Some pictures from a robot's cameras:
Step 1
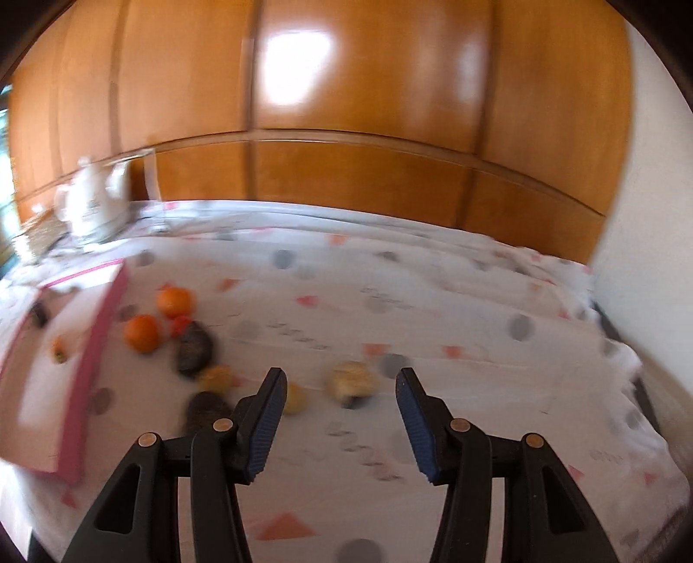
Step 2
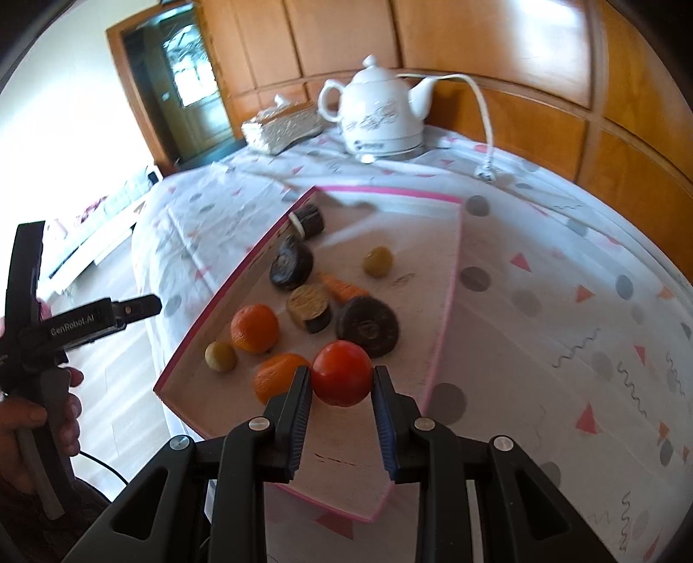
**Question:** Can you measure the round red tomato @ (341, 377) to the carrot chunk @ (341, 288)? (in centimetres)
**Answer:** 11.4 cm

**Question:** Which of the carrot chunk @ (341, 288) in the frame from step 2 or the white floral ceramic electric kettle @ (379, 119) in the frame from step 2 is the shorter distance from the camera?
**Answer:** the carrot chunk

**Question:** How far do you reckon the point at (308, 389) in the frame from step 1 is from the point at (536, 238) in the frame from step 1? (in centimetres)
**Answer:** 51.1 cm

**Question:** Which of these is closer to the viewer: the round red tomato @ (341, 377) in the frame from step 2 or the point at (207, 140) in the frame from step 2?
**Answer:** the round red tomato @ (341, 377) in the frame from step 2

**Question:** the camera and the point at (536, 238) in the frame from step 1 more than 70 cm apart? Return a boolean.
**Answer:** false

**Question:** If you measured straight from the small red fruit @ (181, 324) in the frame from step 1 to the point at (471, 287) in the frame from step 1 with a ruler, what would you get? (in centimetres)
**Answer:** 34.7 cm

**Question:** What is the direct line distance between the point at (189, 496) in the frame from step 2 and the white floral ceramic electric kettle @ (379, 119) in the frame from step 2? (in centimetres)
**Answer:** 47.0 cm

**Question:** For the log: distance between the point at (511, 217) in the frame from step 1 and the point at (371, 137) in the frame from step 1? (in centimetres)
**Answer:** 29.3 cm

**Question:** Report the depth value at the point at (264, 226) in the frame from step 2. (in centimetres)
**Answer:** 33.7 cm

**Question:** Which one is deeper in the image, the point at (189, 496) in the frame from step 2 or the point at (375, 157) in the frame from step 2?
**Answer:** the point at (375, 157) in the frame from step 2

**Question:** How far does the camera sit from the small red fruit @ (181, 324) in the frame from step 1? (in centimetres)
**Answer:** 22.1 cm

